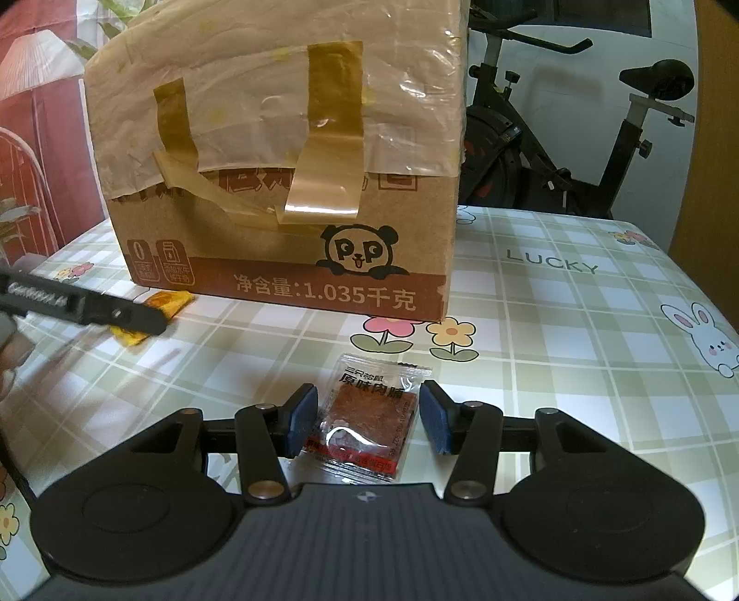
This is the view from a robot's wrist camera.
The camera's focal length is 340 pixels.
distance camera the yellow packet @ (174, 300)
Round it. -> roughly 24 cm
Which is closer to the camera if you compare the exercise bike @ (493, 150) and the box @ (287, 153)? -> the box
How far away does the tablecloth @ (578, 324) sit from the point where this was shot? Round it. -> roughly 21 cm
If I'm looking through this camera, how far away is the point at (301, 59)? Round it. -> roughly 14 cm
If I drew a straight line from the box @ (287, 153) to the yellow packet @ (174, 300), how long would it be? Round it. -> roughly 15 cm
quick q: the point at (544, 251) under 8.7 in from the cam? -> no
